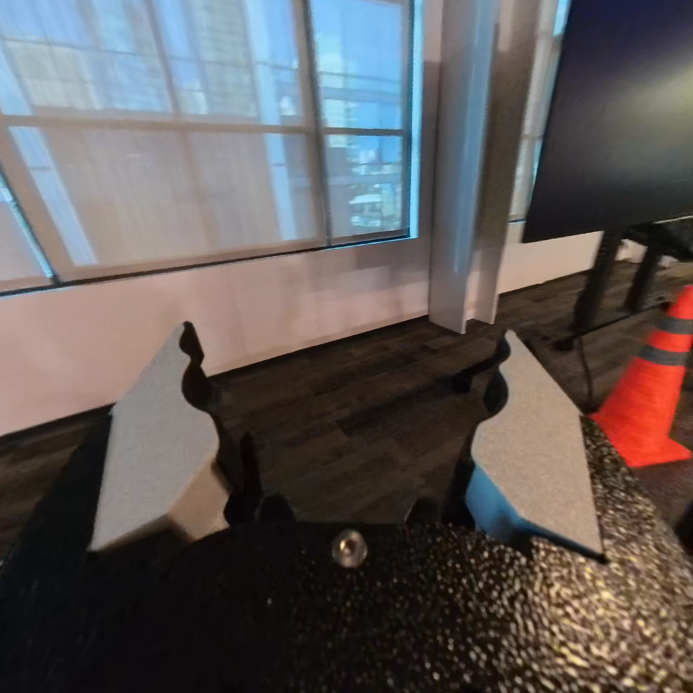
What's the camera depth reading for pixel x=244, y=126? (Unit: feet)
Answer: approximately 5.4 feet
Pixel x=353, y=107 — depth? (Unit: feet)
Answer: approximately 6.1 feet
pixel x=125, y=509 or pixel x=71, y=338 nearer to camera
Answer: pixel x=125, y=509
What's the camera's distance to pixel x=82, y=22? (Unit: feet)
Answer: approximately 4.1 feet
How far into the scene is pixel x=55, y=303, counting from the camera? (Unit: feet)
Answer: approximately 4.8 feet
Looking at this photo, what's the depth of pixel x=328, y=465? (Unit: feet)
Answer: approximately 4.3 feet
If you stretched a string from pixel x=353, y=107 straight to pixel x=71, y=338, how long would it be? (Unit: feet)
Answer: approximately 7.0 feet
